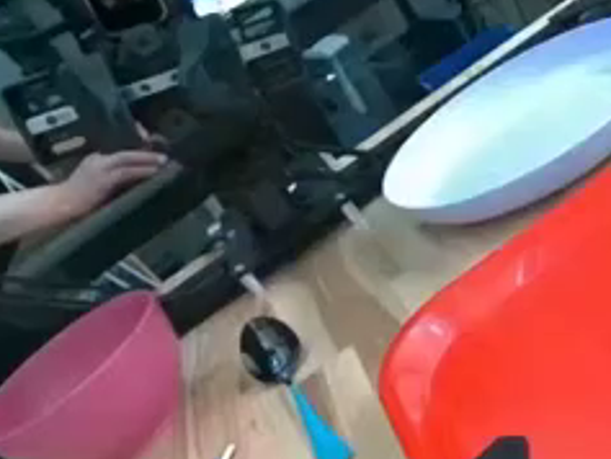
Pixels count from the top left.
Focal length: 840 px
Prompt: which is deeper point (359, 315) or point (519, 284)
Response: point (359, 315)

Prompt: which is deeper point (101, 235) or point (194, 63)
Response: point (101, 235)

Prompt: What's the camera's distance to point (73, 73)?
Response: ~57.1 centimetres

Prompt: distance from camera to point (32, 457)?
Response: ~60.3 centimetres

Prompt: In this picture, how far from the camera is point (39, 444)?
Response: ~59.2 centimetres

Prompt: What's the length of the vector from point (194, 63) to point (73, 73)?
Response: ~7.1 centimetres

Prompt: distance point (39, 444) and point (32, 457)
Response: ~1.8 centimetres

